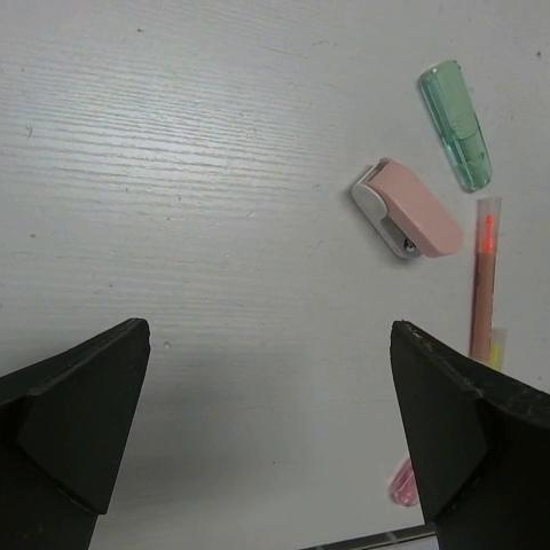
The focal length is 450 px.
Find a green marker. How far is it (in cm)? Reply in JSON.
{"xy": [444, 86], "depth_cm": 28.1}
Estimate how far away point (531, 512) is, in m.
0.067
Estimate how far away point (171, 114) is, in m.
0.235
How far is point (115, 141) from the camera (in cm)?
22.6
